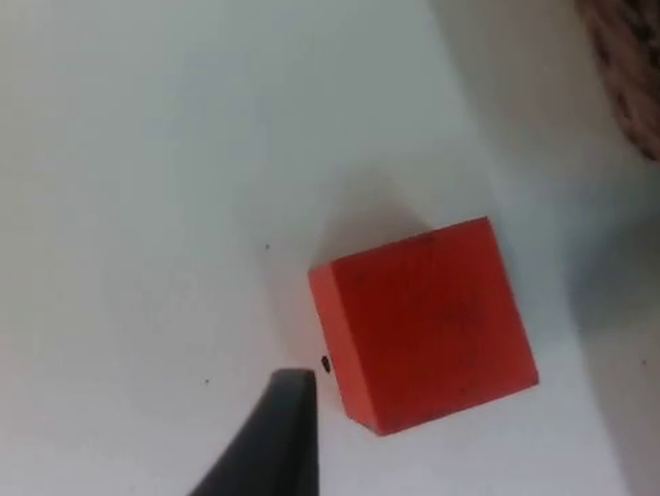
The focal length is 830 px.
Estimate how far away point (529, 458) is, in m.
0.278
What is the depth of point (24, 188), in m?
0.263
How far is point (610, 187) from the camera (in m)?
0.301
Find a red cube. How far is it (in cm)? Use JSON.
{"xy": [424, 331], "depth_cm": 22.8}
